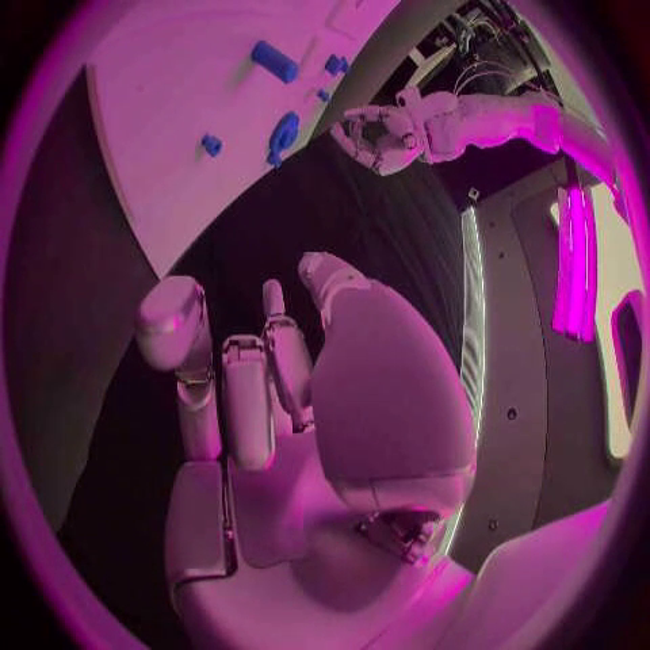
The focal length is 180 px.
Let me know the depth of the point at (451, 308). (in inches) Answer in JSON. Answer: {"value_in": 61.0}
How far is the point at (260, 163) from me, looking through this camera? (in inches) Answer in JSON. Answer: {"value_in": 9.6}
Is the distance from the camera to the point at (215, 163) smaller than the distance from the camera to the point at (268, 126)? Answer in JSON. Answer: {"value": true}
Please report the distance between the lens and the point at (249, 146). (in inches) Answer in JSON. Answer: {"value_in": 7.4}
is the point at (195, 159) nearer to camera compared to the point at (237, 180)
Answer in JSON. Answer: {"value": true}
